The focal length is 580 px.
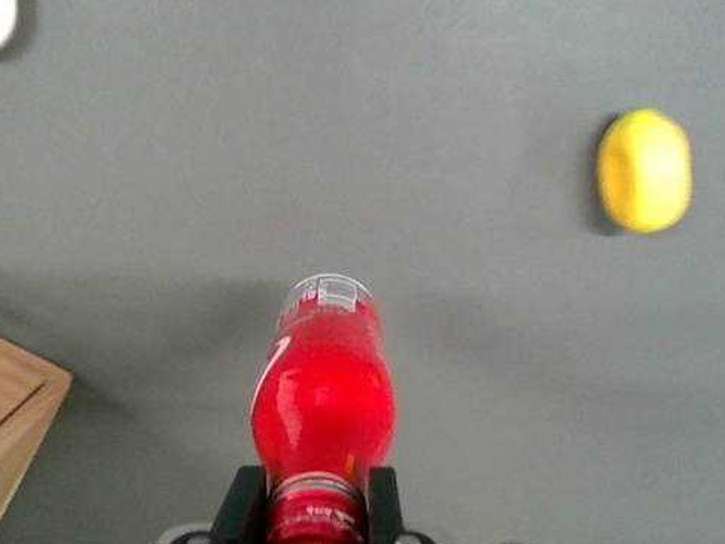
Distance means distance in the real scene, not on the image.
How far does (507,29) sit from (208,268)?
0.887 feet

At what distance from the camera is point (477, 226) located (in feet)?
1.44

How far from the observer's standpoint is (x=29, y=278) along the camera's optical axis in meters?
0.42

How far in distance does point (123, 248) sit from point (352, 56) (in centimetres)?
21.3

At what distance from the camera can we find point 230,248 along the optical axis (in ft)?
1.40

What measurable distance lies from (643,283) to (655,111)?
131 millimetres

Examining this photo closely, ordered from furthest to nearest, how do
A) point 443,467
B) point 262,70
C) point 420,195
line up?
point 443,467
point 420,195
point 262,70

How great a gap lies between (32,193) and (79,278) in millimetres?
68

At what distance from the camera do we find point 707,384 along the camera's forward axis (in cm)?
49.6

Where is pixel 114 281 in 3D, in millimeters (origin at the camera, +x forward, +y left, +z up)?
(424, 185, -7)

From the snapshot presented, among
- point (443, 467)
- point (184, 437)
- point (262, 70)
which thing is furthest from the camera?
point (443, 467)

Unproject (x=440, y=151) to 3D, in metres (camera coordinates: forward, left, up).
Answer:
(0.422, -0.056, 0.086)

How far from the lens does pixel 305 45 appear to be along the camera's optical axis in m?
0.40

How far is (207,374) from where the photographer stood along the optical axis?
1.476ft

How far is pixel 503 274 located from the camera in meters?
0.45

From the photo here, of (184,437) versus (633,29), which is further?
(184,437)

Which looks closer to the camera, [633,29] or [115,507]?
[633,29]

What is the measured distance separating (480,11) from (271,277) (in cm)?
23.6

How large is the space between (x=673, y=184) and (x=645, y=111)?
5.6 centimetres

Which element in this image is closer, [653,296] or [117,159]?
[117,159]

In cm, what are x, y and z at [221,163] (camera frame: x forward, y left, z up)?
(41.0, 10.0, 7.7)

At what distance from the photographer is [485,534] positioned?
1.695 ft

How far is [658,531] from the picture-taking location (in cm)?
53.5
